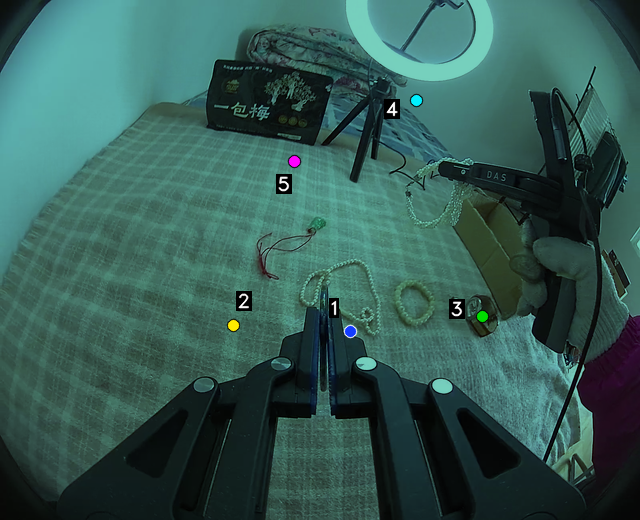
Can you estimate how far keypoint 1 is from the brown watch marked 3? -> Just about 0.205 m.
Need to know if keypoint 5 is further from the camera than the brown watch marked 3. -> yes
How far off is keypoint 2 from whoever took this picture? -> The camera is 0.198 m from keypoint 2.
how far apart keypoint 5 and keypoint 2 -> I'd say 0.302 m.
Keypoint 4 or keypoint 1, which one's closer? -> Closer: keypoint 1
